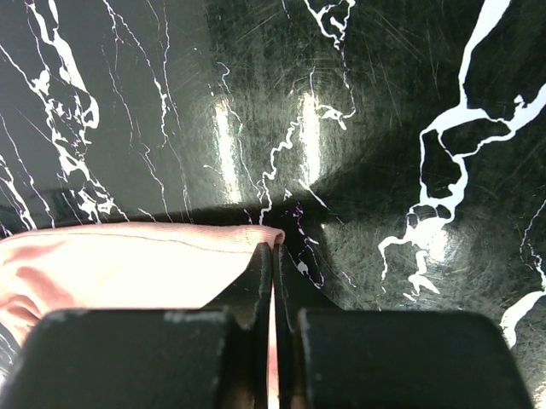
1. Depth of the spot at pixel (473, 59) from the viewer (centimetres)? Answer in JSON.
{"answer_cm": 10.1}
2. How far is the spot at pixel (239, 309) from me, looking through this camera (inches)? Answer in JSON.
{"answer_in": 3.1}
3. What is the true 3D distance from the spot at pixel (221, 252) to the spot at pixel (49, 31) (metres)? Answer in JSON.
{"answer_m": 0.148}
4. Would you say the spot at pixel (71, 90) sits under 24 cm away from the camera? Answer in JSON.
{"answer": true}
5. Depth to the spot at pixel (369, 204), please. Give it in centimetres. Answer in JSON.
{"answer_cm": 13.9}
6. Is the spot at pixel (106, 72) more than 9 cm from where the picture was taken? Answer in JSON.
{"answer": true}
